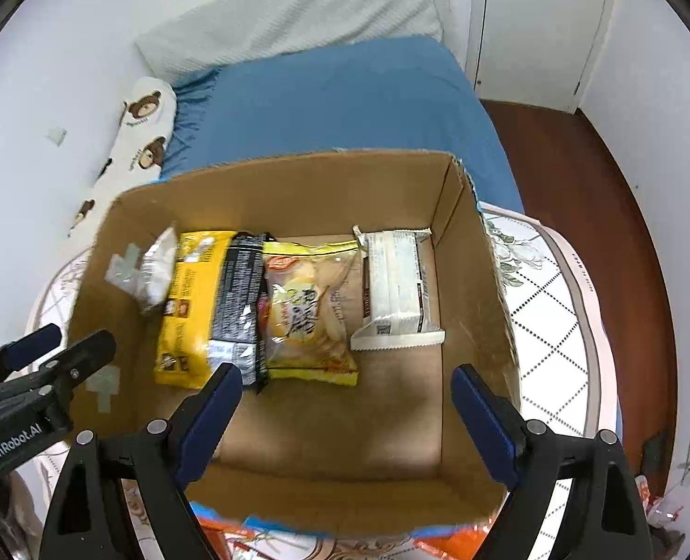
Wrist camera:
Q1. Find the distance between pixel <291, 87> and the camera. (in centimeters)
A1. 79.6 cm

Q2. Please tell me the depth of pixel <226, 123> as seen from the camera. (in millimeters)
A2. 798 mm

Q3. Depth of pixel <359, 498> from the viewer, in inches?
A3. 5.9 in

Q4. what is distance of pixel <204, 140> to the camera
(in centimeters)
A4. 79.6 cm

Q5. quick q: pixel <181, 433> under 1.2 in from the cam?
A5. no

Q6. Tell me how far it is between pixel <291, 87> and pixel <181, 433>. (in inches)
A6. 39.9 in

